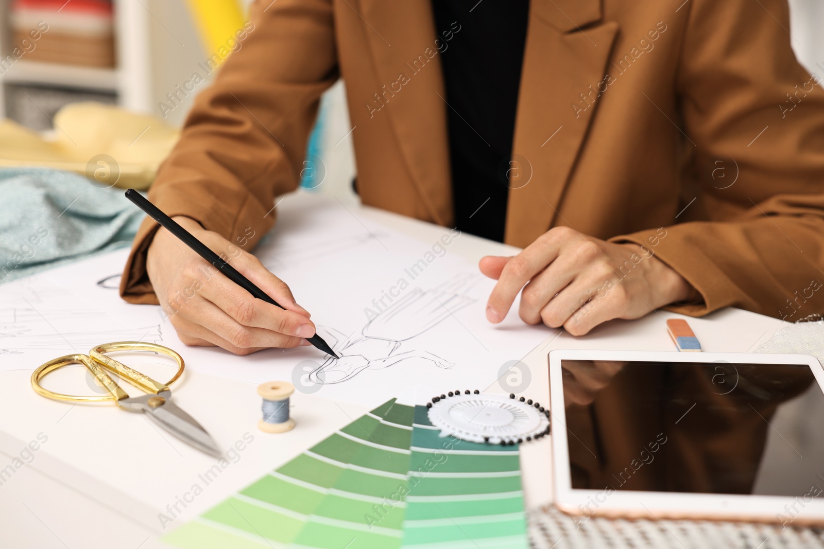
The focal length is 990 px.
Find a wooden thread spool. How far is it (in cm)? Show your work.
Pixel: (275, 407)
Opposite edges: (275, 432), (276, 381)
Size in the image = sqrt((276 - 275)^2 + (432 - 381)^2) = 51 px
Physical size ≈ 2.8 cm
Distance from the camera = focal length * physical size / size in the image = 990 * 2.8 / 51 = 54.4 cm
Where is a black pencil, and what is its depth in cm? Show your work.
Pixel: (212, 258)
Opposite edges: (127, 190), (339, 356)
Size in the image = sqrt((339 - 127)^2 + (356 - 190)^2) = 269 px
Physical size ≈ 17.3 cm
Distance from the camera = focal length * physical size / size in the image = 990 * 17.3 / 269 = 63.7 cm
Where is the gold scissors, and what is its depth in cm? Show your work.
Pixel: (140, 381)
Opposite edges: (56, 358), (221, 454)
Size in the image = sqrt((221 - 56)^2 + (454 - 358)^2) = 191 px
Physical size ≈ 10.9 cm
Distance from the camera = focal length * physical size / size in the image = 990 * 10.9 / 191 = 56.5 cm
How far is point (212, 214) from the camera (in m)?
0.771
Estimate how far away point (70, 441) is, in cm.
53.7
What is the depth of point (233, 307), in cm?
62.1
